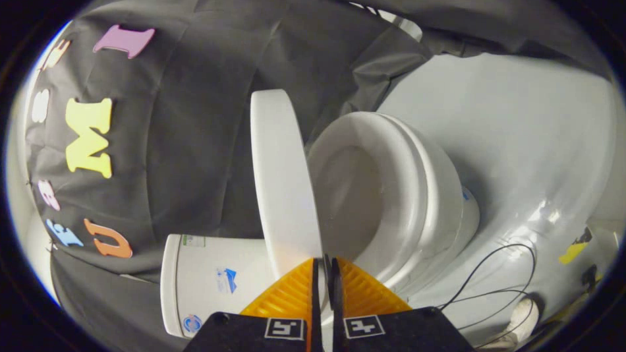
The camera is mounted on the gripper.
How far does the white tank @ (205, 284) lie from the point of view of this shot? Answer: approx. 40.1 cm
How far does the point at (220, 188) lie from the point of view of this shot? Answer: approx. 102.0 cm
Find the distance between the point at (240, 56) and the camera. Answer: approx. 72.7 cm
what is distance between the white tank @ (205, 284) and the point at (208, 88) Answer: approx. 83.8 cm
How much distance separates the camera from the point at (352, 60)? Answer: approx. 83.8 cm
